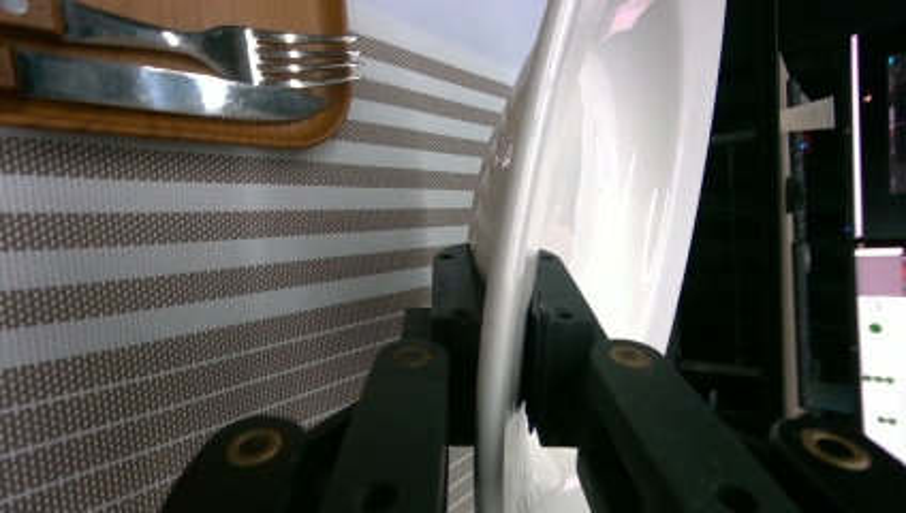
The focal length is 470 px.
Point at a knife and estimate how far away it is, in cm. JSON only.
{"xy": [52, 78], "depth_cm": 13.7}
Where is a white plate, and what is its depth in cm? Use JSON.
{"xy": [590, 182], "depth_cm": 17.1}
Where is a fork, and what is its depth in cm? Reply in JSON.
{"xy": [255, 56], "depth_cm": 18.8}
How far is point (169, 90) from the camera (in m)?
0.16
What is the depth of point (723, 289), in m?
1.54
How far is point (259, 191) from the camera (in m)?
0.19
